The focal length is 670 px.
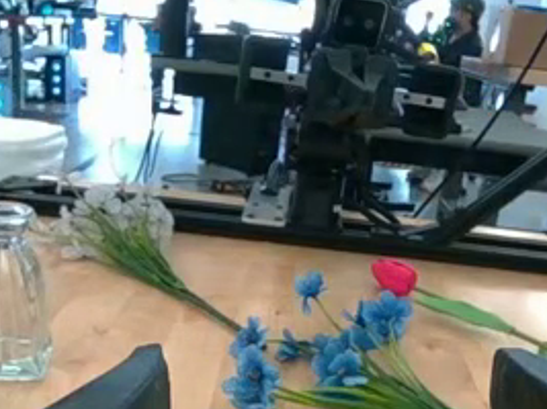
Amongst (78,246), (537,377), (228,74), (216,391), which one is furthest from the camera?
(228,74)

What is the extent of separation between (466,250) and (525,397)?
692mm

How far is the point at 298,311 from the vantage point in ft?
1.899

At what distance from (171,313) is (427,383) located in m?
0.214

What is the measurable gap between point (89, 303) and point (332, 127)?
319 millimetres

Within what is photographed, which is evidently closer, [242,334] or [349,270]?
[242,334]

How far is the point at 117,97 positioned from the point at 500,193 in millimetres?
4905

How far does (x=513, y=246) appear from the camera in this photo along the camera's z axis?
807mm

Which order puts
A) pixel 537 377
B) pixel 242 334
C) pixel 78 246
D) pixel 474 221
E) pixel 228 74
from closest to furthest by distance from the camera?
pixel 537 377 < pixel 242 334 < pixel 78 246 < pixel 474 221 < pixel 228 74

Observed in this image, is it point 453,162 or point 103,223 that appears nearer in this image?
point 103,223

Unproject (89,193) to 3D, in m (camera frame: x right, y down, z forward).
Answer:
(-0.190, -0.010, 0.690)

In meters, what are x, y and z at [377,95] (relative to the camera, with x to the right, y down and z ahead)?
(0.086, -0.089, 0.562)

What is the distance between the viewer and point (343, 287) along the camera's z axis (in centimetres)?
64.5

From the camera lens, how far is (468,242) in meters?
0.794

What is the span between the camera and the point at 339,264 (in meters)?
0.703

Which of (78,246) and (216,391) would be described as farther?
(78,246)

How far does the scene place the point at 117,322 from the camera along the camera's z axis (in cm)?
52.1

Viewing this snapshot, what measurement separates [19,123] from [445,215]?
91.59 inches

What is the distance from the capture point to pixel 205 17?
1.385 meters

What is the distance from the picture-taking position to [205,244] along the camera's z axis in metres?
0.727

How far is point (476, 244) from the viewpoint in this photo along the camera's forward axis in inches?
30.75

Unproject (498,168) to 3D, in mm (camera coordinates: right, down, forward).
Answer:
(441, -68, 1314)

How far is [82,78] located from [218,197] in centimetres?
469.8
